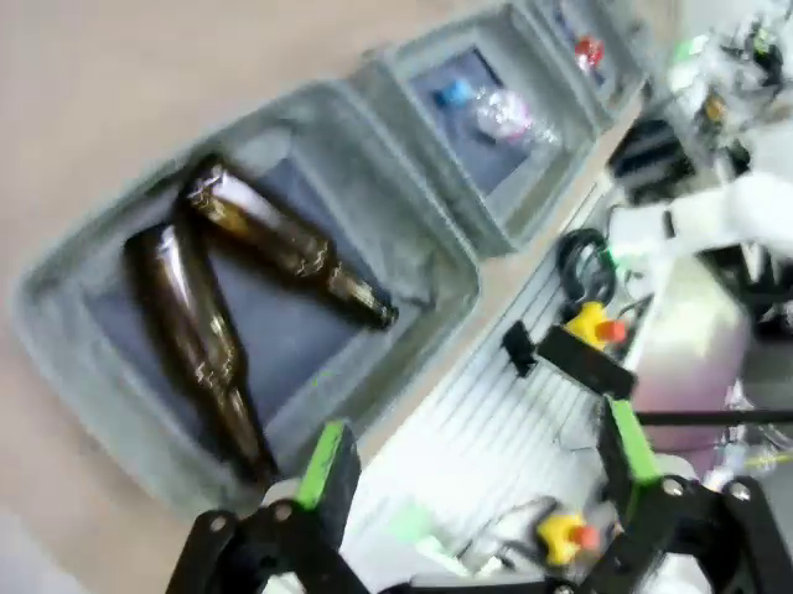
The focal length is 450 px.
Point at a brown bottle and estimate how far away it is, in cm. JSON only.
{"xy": [257, 219], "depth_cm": 29.5}
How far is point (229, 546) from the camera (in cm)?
8.4
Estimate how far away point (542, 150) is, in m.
0.553
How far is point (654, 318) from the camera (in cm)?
87.0
